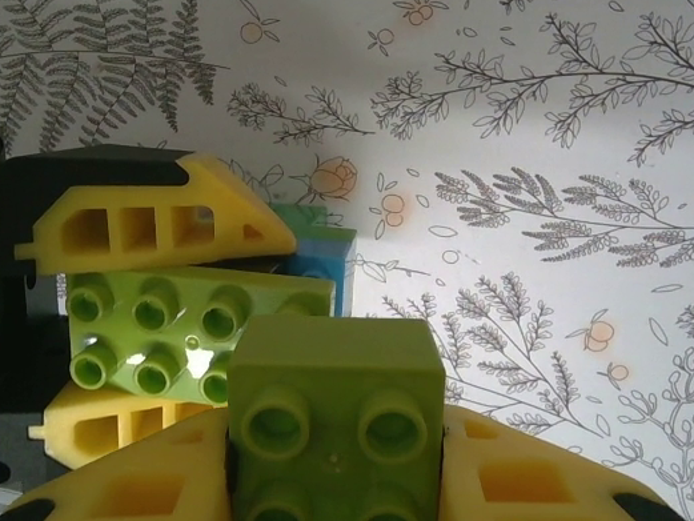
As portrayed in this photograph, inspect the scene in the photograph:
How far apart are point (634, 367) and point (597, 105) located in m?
0.109

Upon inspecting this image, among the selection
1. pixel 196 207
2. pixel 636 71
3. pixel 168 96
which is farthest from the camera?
pixel 168 96

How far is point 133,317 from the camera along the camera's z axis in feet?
0.384

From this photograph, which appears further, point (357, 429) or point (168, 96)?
point (168, 96)

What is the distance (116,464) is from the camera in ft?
0.235

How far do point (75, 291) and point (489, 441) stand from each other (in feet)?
0.308

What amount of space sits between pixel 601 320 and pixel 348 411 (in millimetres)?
175

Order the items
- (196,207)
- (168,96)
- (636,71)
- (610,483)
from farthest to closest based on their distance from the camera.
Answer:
(168,96), (636,71), (196,207), (610,483)

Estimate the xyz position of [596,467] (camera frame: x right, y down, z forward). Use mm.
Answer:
(33, 27, 71)

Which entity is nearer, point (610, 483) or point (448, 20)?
point (610, 483)

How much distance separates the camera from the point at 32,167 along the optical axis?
0.105m

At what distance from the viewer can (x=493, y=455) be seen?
0.074 meters

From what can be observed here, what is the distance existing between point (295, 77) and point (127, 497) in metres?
0.167

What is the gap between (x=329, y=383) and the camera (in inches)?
2.98

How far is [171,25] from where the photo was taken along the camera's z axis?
20.0 centimetres

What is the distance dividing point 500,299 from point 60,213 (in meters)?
0.169

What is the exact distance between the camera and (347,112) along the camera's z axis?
0.203 meters

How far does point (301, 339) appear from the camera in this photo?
83mm

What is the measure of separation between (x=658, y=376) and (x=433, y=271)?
10.3 centimetres

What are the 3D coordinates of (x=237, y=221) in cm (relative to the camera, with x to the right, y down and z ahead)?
(-2.7, -1.0, 12.9)

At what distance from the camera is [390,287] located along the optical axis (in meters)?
0.223

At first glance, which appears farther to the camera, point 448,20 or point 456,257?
point 456,257

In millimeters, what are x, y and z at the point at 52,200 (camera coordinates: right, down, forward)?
(-63, -13, 108)
